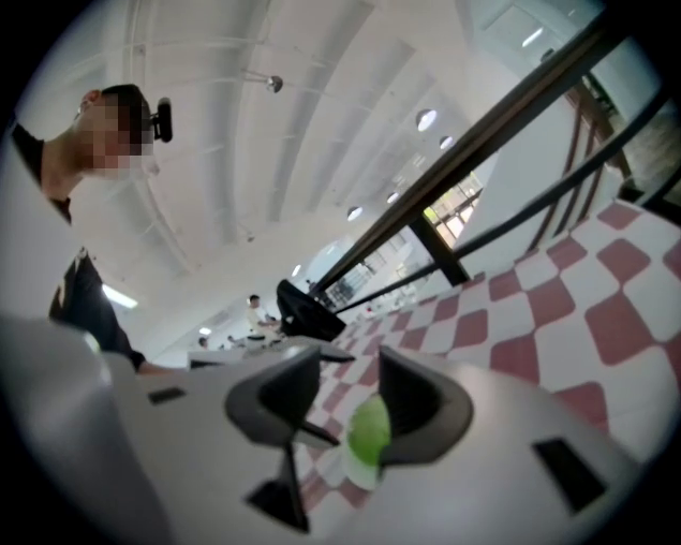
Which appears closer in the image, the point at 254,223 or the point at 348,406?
the point at 348,406

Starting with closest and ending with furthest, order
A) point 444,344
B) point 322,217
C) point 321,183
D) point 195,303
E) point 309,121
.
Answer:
1. point 444,344
2. point 309,121
3. point 195,303
4. point 321,183
5. point 322,217

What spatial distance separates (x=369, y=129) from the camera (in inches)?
135.11

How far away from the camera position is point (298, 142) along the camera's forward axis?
2.839 m

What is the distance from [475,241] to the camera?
36.8 centimetres

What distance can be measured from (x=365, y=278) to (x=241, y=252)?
422.5 centimetres

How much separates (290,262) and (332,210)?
2636 millimetres

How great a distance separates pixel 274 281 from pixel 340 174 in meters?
3.916

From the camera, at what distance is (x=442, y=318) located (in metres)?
0.319

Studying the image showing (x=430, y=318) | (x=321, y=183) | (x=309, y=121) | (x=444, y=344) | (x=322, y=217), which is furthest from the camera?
(x=322, y=217)

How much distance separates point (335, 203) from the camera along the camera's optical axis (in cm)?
599.9

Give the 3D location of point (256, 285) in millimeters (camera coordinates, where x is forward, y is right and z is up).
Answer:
(4207, -2329, -376)

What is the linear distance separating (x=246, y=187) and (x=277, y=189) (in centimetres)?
106.5

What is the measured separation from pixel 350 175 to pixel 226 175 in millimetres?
3910

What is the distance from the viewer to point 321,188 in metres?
4.893

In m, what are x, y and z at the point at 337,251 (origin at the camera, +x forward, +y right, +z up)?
(5.729, -0.115, 0.751)

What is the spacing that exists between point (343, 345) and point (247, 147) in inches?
132.19

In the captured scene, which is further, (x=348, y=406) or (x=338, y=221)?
(x=338, y=221)

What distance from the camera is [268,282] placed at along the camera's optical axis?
4374mm

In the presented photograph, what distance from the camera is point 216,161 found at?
2045mm

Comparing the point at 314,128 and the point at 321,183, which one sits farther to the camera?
the point at 321,183

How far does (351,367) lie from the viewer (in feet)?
1.365

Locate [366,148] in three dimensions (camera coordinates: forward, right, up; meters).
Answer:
(4.160, 0.769, 3.780)
